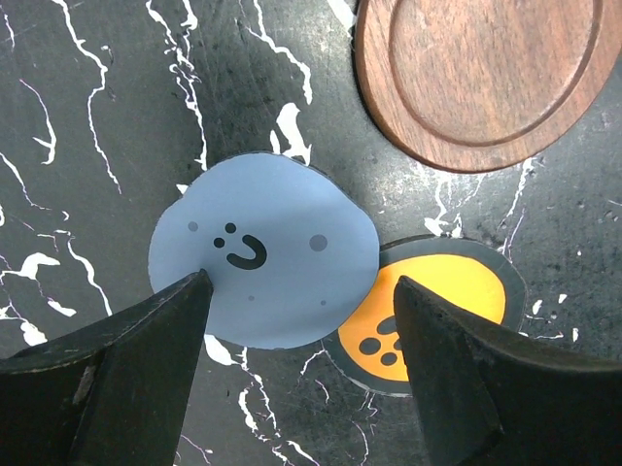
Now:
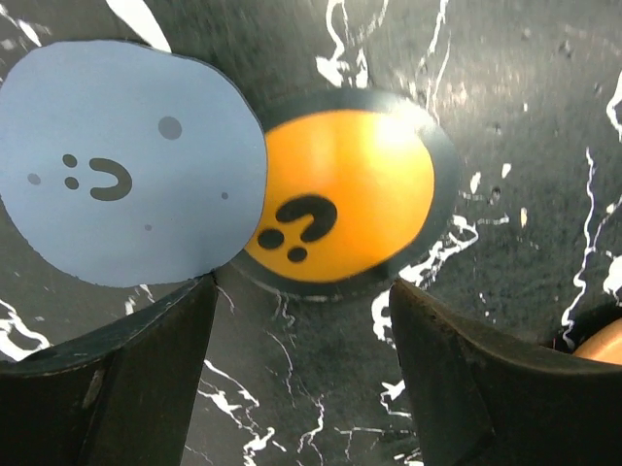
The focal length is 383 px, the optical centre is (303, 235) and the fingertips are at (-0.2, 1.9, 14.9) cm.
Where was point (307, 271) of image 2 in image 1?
[395, 372]
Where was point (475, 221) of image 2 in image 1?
[535, 337]
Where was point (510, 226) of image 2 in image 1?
[564, 341]
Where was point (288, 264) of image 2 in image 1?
[380, 366]
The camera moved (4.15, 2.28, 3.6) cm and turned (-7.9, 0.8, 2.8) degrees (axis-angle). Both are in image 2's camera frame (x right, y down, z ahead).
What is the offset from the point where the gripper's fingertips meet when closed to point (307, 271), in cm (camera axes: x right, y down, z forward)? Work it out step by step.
Same point in image 1: (395, 372)
Lens distortion: small
With the camera's turn undone = (395, 372) rotated by (7.9, -0.8, -2.8) degrees = (391, 310)
Shift in x = 391 - 307 = 84 px
Pixels from centre = 391 - 303 = 88 px
Depth = (focal length × move right - pixels from centre × move ahead) / shift = (383 × 4.15 - 88 × 3.6) / 84 = (1589.45 - 316.8) / 84 = 1272.65 / 84 = 15.2 cm
Right of the camera = (x - centre x) × depth / focal length = (307 - 303) × 15.2 / 383 = 0.2 cm
Down from the camera = (y - centre y) × depth / focal length = (271 - 235) × 15.2 / 383 = 1.4 cm
From the fingertips = (right, down, depth) - fingertips = (0.2, 1.4, 15.2) - (-0.2, 1.9, 14.9) = (0.4, -0.5, 0.3) cm
Would closing now pinch that exact spot? yes
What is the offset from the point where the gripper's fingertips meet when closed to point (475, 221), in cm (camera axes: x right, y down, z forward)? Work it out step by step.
Same point in image 1: (535, 337)
Lens distortion: small
With the camera's turn undone = (535, 337) rotated by (7.9, -0.8, -2.8) degrees = (526, 271)
Shift in x = 526 - 475 = 51 px
Pixels from centre = 526 - 303 = 223 px
Depth = (focal length × move right - pixels from centre × move ahead) / shift = (383 × 4.15 - 223 × 3.6) / 51 = (1589.45 - 802.8) / 51 = 786.65 / 51 = 15.4 cm
Right of the camera = (x - centre x) × depth / focal length = (475 - 303) × 15.4 / 383 = 6.9 cm
Down from the camera = (y - centre y) × depth / focal length = (221 - 235) × 15.4 / 383 = -0.6 cm
From the fingertips = (right, down, depth) - fingertips = (6.9, -0.6, 15.4) - (-0.2, 1.9, 14.9) = (7.1, -2.5, 0.5) cm
Would closing now pinch that exact spot? no
